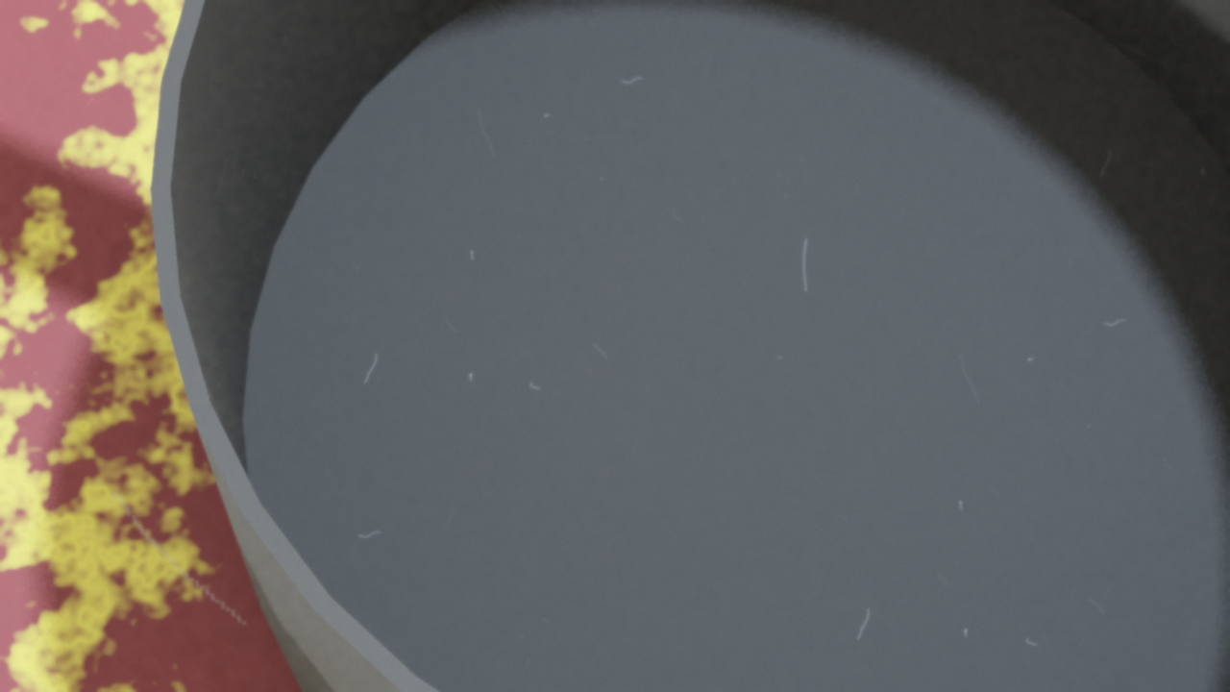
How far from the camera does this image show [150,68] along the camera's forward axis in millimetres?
663

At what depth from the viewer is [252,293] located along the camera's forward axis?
2.088 feet

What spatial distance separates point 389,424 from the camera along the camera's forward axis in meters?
0.638

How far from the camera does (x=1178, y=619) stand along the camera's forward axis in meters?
0.631

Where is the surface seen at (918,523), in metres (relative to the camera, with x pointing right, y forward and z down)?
(0.053, 0.635, 0.031)

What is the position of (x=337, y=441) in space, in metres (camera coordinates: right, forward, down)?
(-0.049, 0.637, 0.017)

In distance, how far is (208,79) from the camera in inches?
21.95

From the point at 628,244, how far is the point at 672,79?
1.30 inches

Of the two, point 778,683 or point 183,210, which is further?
point 778,683

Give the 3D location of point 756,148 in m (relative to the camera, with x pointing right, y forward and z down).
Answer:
(0.026, 0.657, -0.036)

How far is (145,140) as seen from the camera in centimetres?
65.8

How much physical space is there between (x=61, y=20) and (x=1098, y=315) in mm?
196

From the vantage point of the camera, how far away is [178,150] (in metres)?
0.539

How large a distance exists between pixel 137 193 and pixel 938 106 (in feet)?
0.478

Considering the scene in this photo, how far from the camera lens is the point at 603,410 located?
64.0cm

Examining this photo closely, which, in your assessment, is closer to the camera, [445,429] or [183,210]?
[183,210]

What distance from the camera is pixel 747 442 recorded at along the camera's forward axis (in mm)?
639

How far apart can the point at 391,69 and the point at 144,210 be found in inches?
2.02

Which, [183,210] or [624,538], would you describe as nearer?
[183,210]

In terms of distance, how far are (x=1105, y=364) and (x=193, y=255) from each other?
6.87 inches

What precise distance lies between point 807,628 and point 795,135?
92 mm
